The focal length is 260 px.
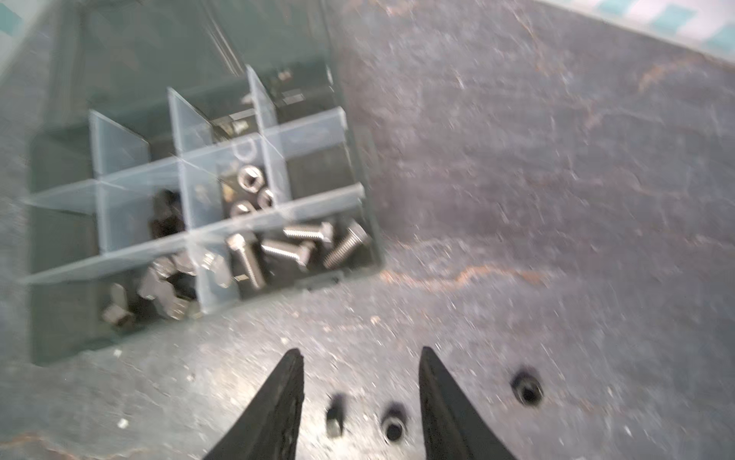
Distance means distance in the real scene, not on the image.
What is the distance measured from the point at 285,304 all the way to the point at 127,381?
16.6cm

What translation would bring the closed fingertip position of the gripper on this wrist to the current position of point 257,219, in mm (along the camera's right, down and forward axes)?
(-85, -51, 120)

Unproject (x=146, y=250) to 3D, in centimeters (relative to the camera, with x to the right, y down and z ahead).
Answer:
(-18.0, 2.4, 21.6)

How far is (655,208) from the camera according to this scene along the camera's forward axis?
247 mm

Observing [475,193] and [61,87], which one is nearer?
[475,193]

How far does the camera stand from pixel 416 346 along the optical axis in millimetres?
239

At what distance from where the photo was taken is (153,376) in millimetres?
247

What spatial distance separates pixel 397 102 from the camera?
279mm

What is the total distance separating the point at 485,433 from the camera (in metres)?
0.060

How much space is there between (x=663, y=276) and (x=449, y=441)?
0.307 m

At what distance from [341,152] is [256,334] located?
0.188 metres

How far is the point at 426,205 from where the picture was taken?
259mm

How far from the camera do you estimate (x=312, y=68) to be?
252mm

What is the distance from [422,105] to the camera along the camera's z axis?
0.908 feet

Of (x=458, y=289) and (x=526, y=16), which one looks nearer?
(x=458, y=289)

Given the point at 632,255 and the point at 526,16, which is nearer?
the point at 632,255

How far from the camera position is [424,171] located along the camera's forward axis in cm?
26.5

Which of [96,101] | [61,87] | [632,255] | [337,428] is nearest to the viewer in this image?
[337,428]

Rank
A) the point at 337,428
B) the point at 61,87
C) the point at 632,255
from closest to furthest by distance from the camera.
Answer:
the point at 337,428
the point at 632,255
the point at 61,87

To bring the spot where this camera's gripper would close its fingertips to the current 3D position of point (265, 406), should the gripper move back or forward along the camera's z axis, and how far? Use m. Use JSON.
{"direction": "back", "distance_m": 0.023}

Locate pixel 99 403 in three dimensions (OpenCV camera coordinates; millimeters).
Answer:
(-250, 164, 246)

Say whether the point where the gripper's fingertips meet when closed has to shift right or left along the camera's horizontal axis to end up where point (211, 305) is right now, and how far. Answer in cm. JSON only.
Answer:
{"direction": "left", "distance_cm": 11.8}

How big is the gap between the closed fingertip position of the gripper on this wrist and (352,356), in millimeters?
161

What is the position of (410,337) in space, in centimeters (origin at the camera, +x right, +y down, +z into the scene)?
(4.6, 10.2, 24.0)

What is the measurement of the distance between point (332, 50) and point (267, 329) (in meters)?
0.288

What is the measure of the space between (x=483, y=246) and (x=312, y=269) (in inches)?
6.55

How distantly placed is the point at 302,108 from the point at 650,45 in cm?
37.8
